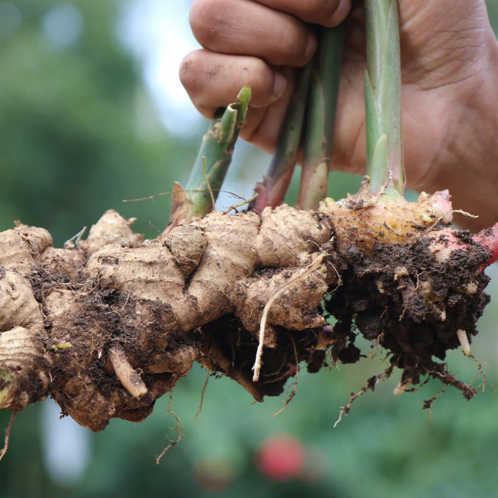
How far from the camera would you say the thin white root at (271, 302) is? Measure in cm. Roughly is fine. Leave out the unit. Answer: 17
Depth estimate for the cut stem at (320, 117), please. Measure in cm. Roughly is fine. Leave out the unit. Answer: 21
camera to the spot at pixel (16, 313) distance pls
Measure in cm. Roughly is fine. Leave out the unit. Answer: 16
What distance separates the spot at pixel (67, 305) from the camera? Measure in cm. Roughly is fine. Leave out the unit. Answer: 17
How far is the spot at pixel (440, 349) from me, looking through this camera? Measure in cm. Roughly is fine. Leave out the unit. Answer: 18
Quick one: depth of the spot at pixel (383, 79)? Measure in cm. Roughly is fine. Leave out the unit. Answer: 19
